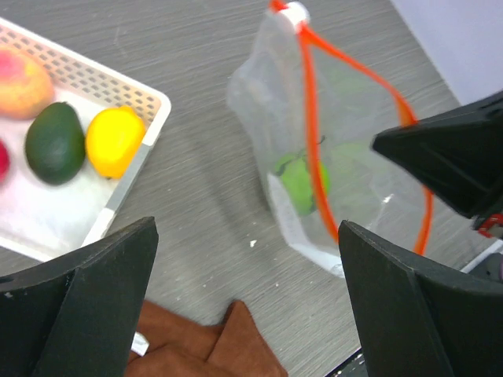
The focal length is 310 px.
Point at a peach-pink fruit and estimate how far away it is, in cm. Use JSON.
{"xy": [23, 82], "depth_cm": 33.9}
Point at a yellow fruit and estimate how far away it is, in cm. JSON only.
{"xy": [115, 141], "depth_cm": 34.5}
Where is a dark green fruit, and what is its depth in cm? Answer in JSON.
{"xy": [54, 142], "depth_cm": 33.0}
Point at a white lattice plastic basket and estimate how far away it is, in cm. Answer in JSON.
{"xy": [93, 78], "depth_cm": 36.1}
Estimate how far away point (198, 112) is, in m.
0.449
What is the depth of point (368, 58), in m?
0.576
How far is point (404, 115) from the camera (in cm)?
20.9
